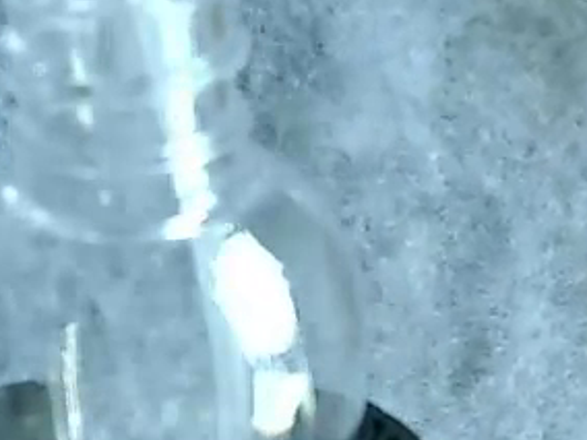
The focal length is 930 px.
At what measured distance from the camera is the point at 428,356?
20.7 centimetres

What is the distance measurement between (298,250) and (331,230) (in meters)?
0.013

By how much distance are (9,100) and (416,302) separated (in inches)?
3.79

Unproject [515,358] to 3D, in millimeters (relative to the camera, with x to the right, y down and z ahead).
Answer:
(50, 31, 216)

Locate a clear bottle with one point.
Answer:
(133, 346)

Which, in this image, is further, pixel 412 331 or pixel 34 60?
pixel 412 331

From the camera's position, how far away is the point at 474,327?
0.211 meters

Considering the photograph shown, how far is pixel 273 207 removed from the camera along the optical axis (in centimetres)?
18.3

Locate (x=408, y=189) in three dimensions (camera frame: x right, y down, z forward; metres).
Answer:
(0.024, -0.007, 0.203)

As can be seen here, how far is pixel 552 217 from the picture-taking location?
218 mm

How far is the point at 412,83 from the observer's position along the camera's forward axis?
0.203m

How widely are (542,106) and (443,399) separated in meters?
0.069

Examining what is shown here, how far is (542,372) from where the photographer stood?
21.9 centimetres

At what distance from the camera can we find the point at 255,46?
0.187 m

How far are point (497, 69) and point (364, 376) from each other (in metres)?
0.074

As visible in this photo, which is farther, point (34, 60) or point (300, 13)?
point (300, 13)

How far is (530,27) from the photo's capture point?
0.214m
